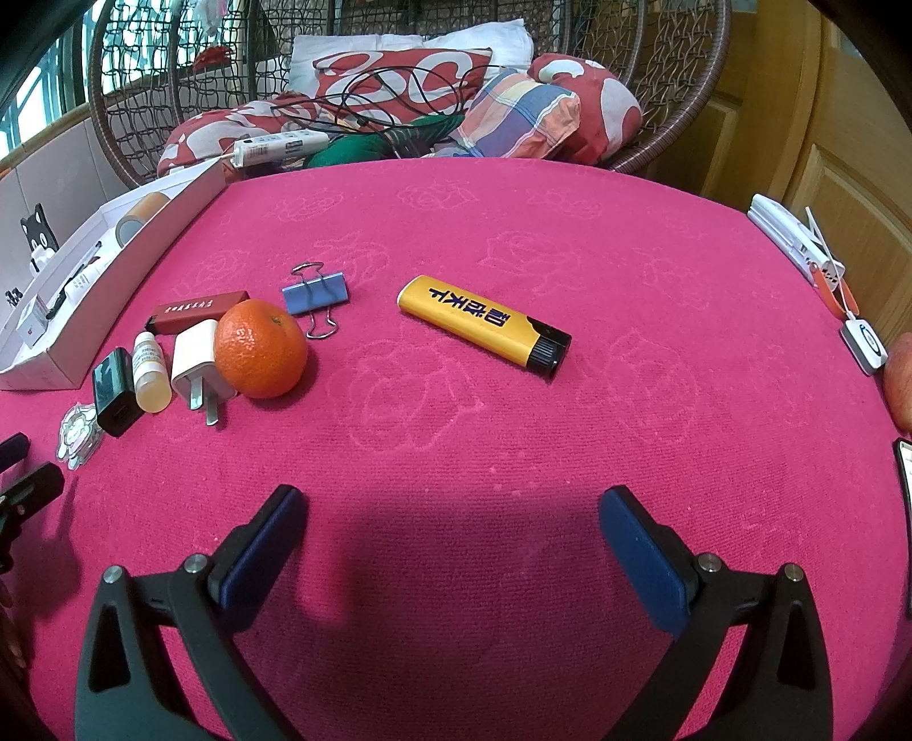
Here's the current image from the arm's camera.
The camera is 11.5 cm above the tabletop.
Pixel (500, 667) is 0.0 cm above the tabletop.
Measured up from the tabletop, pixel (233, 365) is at 2.9 cm.
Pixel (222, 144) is 4.9 cm above the tabletop.
